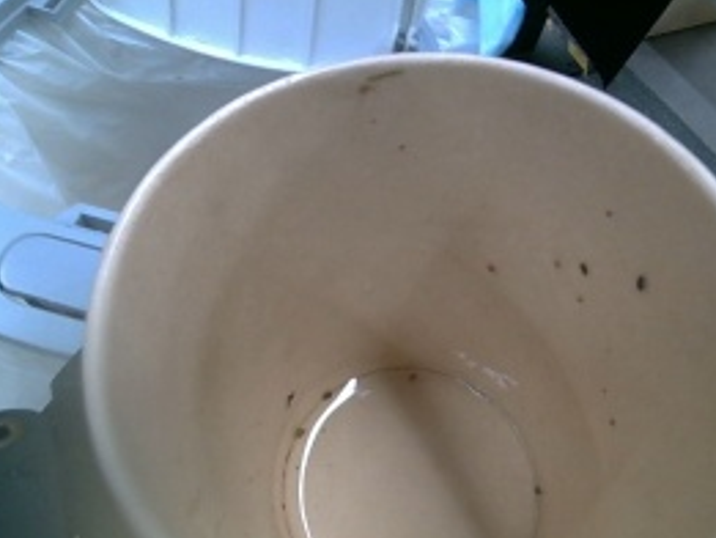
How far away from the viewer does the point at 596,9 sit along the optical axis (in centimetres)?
137.9

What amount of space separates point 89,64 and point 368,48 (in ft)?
0.430

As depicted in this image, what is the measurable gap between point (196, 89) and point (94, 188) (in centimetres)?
8.0

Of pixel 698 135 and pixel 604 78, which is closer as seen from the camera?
pixel 604 78

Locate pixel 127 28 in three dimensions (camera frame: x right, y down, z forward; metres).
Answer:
(-0.107, -0.111, 0.272)

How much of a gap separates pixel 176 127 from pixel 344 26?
0.130 m

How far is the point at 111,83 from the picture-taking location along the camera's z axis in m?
0.289

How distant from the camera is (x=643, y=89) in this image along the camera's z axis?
5.467ft

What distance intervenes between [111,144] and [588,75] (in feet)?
5.202

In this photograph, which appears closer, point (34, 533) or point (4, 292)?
point (34, 533)

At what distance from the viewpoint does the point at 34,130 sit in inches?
10.33

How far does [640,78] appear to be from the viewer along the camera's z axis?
1689 mm

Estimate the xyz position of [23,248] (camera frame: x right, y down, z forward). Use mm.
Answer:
(-100, -6, 174)

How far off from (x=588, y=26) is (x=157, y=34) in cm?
139.0

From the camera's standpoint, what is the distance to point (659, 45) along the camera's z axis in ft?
5.834

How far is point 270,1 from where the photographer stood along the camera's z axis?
0.254 meters

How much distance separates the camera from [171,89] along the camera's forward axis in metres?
0.303

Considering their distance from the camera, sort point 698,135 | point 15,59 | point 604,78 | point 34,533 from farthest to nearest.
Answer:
point 698,135 > point 604,78 > point 15,59 > point 34,533

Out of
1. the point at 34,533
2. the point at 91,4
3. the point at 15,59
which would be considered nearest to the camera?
the point at 34,533

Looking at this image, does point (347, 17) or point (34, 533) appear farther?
point (347, 17)

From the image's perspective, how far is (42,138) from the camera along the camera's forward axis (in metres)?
0.269

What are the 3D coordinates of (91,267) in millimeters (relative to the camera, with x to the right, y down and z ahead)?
(-78, 0, 172)

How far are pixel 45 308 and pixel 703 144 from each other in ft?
5.735
